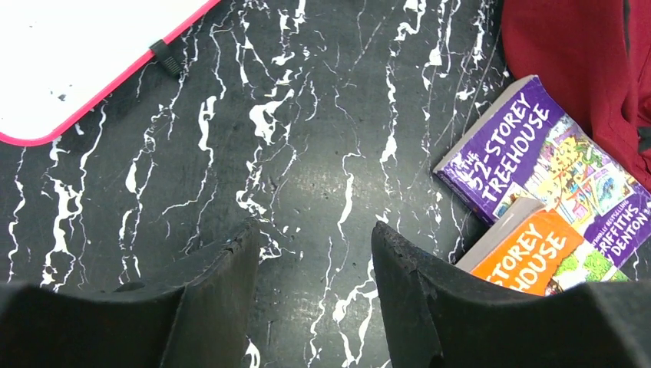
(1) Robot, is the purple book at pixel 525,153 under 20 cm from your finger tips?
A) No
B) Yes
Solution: A
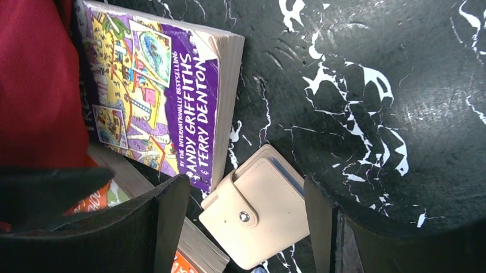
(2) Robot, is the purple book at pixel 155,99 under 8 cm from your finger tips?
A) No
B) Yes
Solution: A
